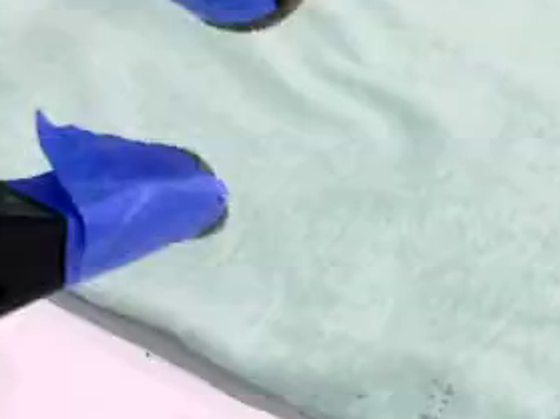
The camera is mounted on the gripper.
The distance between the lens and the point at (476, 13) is 381mm.
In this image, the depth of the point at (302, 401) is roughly 243mm.
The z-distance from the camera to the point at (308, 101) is 341mm.
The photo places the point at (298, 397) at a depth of 243mm.
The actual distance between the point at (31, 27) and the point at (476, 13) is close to 225mm.
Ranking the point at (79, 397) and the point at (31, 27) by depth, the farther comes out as the point at (31, 27).
